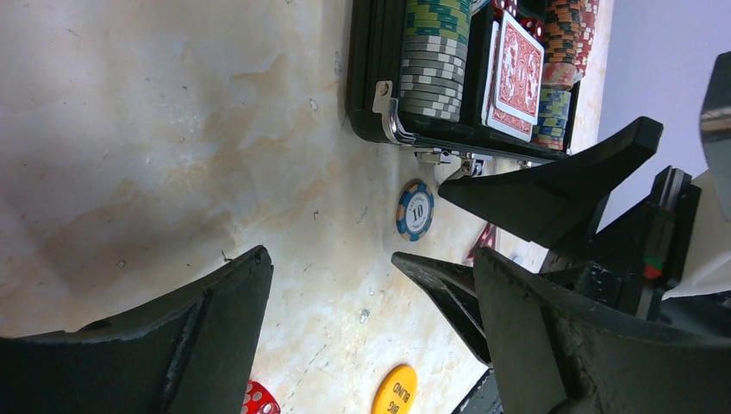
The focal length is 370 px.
How much more must the gripper move forward for its fingers to be level with the blue chip? Report lengths in centimeters.
7.8
Does the yellow token lie closer than 20 cm to the tips of the claw?
Yes.
how far left-right is the blue chip relative to the hand
Report lengths in centimeters. Use signs: + is left.
-2.9
